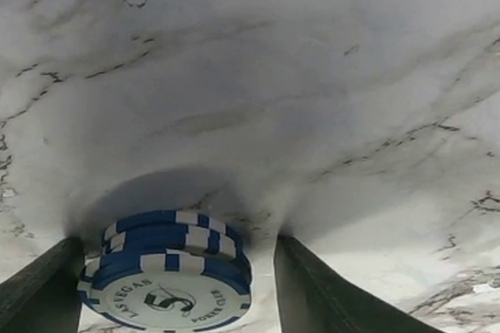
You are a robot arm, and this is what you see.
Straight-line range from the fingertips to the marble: 7.7cm.
